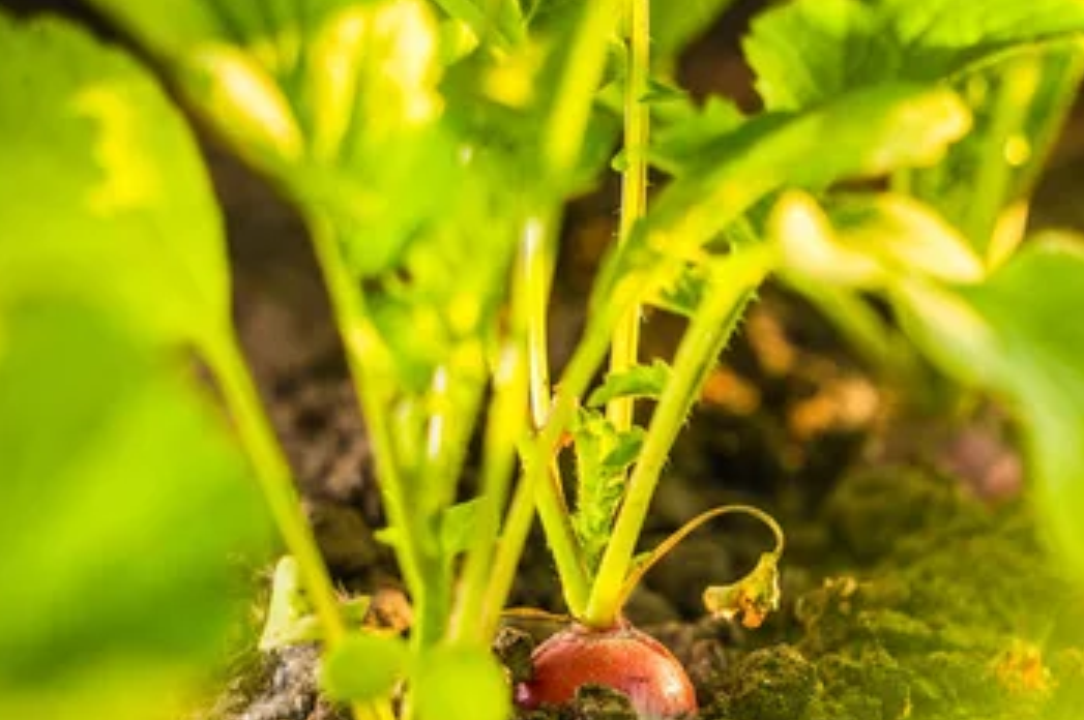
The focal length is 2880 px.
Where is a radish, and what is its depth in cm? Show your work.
Position in the image: (613, 671)
Opposite edges: (532, 659), (697, 693)
Size in pixels = sqrt((697 - 532)**2 + (693 - 659)**2) = 168 px
Actual size ~ 2.4 cm
Distance = focal length * actual size / size in pixels = 2880 * 2.4 / 168 = 41.1 cm
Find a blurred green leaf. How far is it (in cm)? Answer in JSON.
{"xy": [48, 522], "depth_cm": 30.5}
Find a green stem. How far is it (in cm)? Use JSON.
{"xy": [299, 544], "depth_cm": 35.8}
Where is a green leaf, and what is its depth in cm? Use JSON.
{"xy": [1073, 395], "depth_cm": 33.4}
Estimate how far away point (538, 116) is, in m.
0.352
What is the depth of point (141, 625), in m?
0.310
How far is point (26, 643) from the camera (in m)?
0.303
